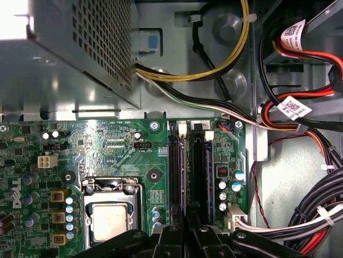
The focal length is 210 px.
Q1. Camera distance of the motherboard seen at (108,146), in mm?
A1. About 185 mm.

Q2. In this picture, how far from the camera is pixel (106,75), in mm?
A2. Roughly 95 mm.

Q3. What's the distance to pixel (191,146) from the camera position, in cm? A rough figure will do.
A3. Somewhere near 17 cm.

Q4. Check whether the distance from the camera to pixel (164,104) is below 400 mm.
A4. yes

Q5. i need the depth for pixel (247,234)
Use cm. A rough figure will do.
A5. It's 10 cm away.

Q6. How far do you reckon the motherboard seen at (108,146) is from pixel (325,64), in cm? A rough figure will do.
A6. About 21 cm apart.

